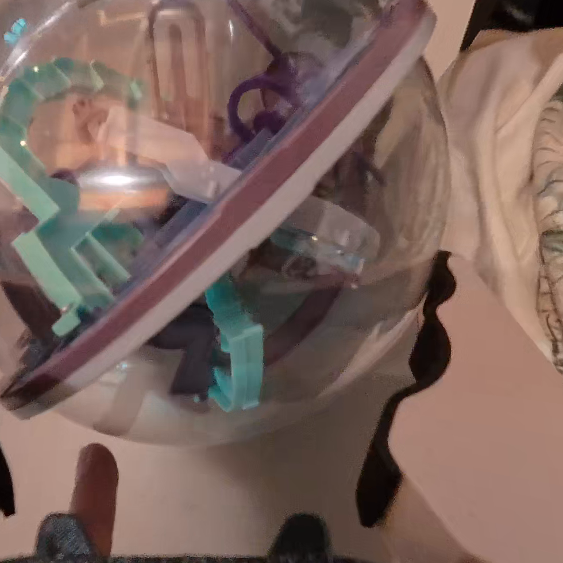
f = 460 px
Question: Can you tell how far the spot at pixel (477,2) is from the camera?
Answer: 188 mm

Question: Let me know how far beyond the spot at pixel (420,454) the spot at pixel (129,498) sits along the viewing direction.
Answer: 136 mm

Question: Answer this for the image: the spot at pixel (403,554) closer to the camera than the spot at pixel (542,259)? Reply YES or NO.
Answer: YES

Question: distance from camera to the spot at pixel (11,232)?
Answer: 91 mm

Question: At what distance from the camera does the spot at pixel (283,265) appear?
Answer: 99 mm

